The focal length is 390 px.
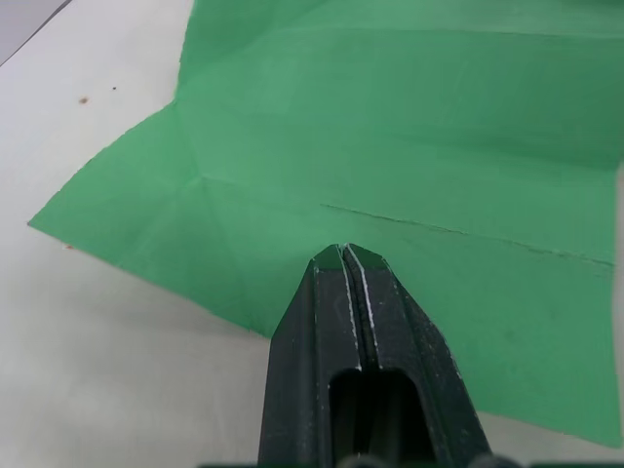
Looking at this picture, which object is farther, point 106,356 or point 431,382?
point 106,356

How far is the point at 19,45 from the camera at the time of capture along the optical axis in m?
0.190

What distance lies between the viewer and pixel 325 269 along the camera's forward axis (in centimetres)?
7.5

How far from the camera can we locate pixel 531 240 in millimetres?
99

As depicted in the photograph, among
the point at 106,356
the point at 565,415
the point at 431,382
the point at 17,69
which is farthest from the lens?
the point at 17,69

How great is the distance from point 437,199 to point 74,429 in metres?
0.111

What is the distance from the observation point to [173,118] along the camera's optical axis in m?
0.134

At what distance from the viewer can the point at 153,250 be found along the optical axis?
0.356 feet

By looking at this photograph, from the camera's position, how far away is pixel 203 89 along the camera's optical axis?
14.2 cm

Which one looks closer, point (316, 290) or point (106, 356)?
point (316, 290)

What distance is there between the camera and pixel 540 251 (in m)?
0.097

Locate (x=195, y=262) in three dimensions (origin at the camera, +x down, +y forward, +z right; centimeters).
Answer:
(0.8, 10.5, -3.2)

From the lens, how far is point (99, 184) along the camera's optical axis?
0.121m

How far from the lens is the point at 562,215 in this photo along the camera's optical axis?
102mm

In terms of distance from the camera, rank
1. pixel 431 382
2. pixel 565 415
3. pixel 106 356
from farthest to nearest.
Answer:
pixel 106 356 → pixel 565 415 → pixel 431 382

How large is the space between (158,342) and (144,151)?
64 mm

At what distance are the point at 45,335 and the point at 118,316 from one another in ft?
0.080

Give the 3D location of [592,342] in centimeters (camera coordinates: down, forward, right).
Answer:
(2.5, 8.5, 6.3)

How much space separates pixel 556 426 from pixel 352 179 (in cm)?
7.8

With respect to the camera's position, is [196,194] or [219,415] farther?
[196,194]

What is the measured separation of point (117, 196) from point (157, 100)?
47 millimetres

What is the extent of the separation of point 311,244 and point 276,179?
1.01 inches

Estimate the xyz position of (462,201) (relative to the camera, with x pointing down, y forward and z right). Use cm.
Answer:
(-0.9, 10.7, 4.2)
